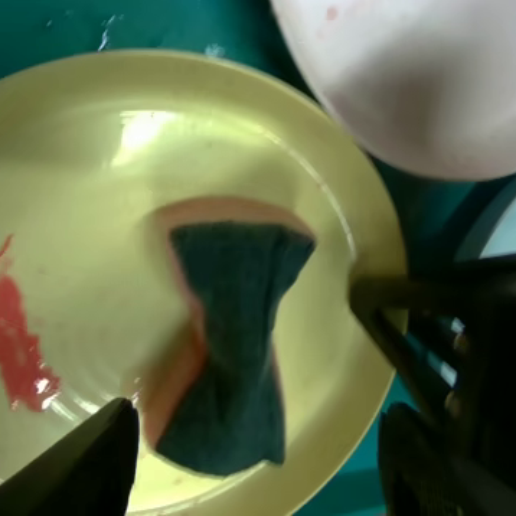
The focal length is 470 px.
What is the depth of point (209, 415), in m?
0.153
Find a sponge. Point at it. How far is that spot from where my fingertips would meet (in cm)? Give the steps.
Where the fingertips would meet: at (254, 423), depth ≈ 9.5 cm
Sponge: at (239, 242), depth ≈ 13.6 cm
Ahead = object depth − fingertip depth = 13.6 − 9.5 = 4.1 cm
Right of the fingertips ≈ -0.5 cm
Down from the fingertips ≈ -3.8 cm
Distance = √(ahead² + right² + down²) = √(4.1² + (-0.5)² + (-3.8)²) = 5.6 cm
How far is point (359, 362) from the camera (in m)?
0.199
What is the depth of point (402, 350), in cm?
17.3
